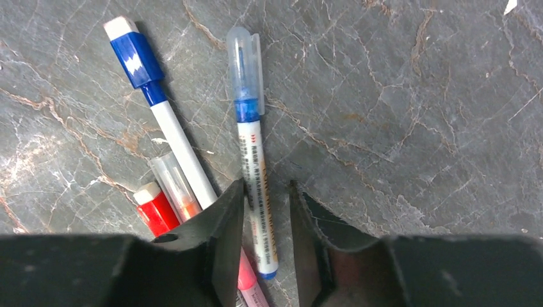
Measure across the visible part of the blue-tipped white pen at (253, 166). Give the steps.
Real span ~ 13.2 cm
Edges: (242, 27), (263, 277)
Span in pixels = sqrt((263 - 242)**2 + (277 - 27)**2) = 251 px
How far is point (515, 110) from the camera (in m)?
0.140
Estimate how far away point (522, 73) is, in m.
0.135
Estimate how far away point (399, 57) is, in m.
0.135
